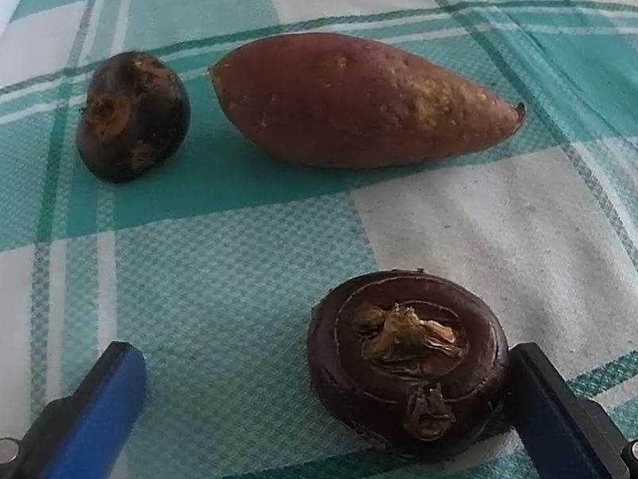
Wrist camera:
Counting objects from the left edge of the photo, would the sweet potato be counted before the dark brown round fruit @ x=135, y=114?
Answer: no
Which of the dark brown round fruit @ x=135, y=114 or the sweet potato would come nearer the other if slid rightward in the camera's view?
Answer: the dark brown round fruit
